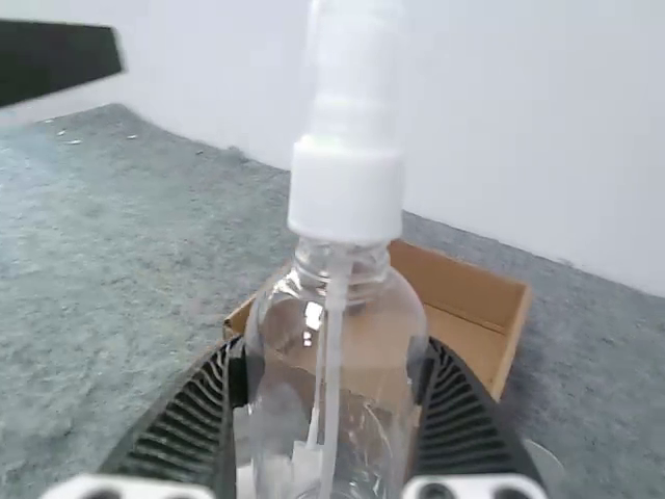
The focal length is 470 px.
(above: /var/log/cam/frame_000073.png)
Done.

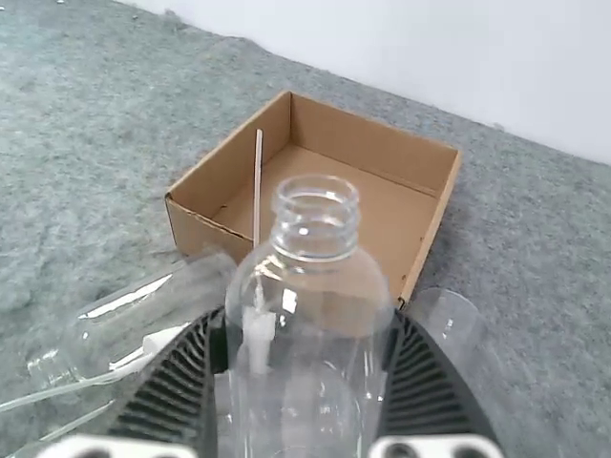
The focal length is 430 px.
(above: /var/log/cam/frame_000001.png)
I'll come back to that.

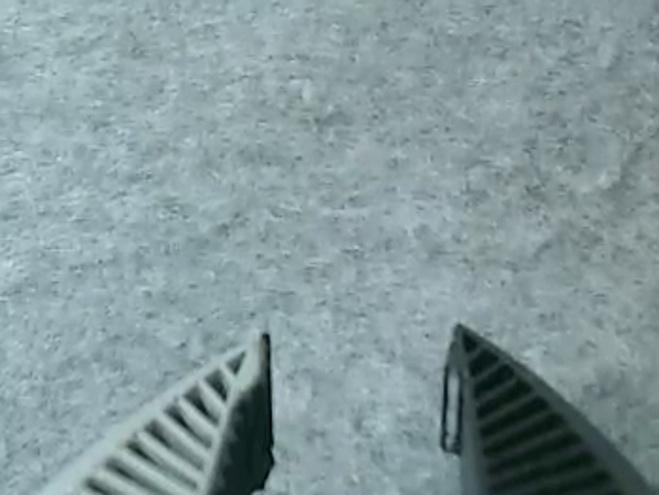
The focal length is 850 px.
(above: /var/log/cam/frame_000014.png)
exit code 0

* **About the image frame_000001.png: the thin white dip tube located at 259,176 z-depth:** 340 mm.
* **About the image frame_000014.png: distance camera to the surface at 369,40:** 309 mm.
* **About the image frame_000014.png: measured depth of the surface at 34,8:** 338 mm.
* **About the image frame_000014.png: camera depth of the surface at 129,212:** 271 mm.
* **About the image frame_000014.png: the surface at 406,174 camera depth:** 270 mm.
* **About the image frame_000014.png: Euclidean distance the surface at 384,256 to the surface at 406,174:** 33 mm.
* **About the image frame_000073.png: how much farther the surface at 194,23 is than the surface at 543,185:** 121 mm.
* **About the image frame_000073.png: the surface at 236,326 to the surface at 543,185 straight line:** 323 mm.
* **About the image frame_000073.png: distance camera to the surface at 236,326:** 276 mm.
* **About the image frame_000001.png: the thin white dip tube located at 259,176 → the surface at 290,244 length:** 234 mm.
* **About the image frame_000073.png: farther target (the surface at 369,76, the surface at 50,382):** The surface at 50,382.
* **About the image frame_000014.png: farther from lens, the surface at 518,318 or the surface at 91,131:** The surface at 91,131.
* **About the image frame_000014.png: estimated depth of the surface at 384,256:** 252 mm.
